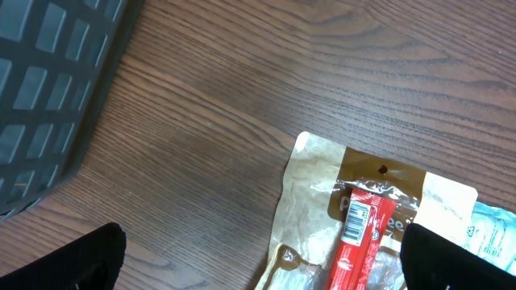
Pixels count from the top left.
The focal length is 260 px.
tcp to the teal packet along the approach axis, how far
approx. 9.3 centimeters
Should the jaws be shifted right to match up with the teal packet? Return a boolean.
true
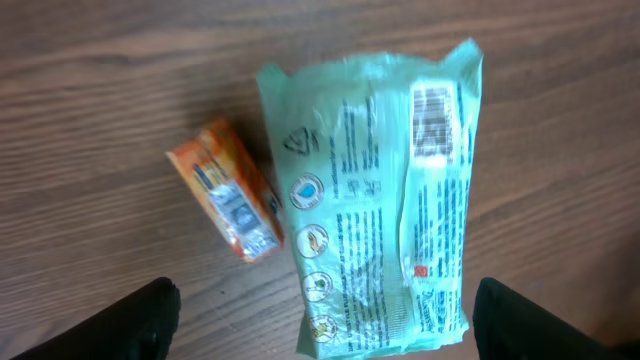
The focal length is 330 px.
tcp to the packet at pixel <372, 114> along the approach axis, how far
approx. 3.8 centimeters
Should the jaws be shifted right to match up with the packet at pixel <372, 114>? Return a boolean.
true
